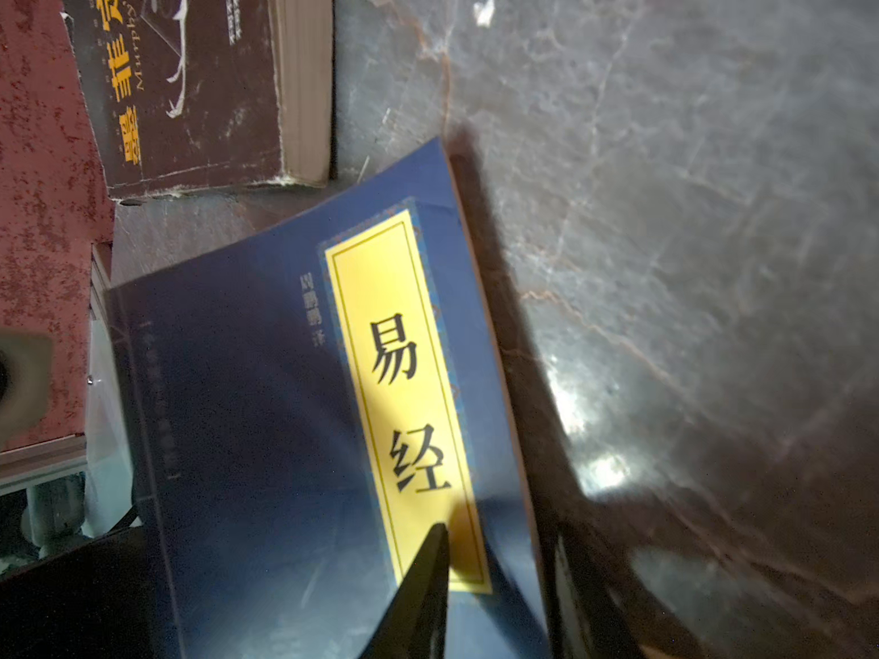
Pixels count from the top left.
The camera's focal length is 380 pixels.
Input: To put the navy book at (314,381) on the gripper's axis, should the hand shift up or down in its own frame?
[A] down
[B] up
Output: [B]
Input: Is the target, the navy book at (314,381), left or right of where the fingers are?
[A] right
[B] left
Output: [B]
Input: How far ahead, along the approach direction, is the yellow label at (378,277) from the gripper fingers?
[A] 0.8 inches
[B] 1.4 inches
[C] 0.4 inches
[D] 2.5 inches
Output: [B]
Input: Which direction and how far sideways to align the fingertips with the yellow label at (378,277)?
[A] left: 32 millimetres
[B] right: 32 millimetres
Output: [A]
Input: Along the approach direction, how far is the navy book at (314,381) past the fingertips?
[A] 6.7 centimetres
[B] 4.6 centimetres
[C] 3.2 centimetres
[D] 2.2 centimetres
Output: [C]
